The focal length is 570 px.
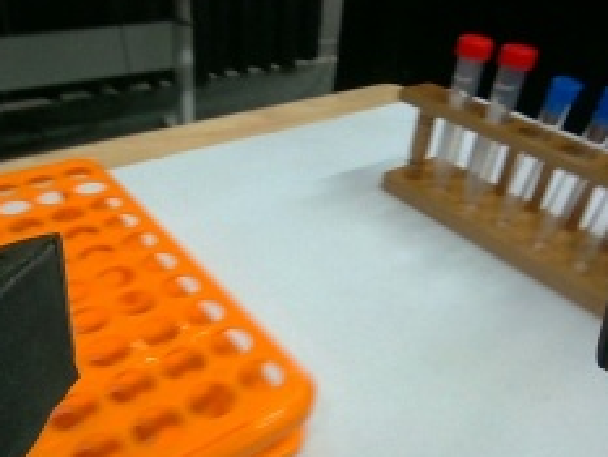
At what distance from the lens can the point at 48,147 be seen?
181.0 cm

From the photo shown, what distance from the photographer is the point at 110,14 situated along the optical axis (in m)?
1.98

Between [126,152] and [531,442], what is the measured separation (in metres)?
0.42

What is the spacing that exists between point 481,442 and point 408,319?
8.7 cm

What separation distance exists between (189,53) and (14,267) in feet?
6.13

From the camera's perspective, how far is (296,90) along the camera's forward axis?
247.0cm

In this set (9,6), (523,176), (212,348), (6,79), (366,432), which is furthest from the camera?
(9,6)

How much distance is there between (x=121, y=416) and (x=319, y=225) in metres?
0.24

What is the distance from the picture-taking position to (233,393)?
0.708 ft

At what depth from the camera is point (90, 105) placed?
7.042ft

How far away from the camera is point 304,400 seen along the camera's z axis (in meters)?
0.22

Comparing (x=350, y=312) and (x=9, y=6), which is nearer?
(x=350, y=312)

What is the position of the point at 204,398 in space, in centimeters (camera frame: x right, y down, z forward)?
(-3.9, 6.6, 21.9)

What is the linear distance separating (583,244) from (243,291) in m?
0.24

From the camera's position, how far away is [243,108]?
7.351 feet

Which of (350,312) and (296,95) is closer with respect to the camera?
(350,312)

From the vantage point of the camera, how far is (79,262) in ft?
0.91

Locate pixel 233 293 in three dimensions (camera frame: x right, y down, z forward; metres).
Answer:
(-0.043, 0.040, 0.341)

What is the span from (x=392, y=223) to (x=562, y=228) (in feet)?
0.39

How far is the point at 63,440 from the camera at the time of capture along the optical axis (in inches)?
7.50

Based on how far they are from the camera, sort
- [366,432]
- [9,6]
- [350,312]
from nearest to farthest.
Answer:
1. [366,432]
2. [350,312]
3. [9,6]

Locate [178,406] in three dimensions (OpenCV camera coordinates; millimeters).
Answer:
(-47, 66, 208)

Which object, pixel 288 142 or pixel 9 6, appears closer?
pixel 288 142
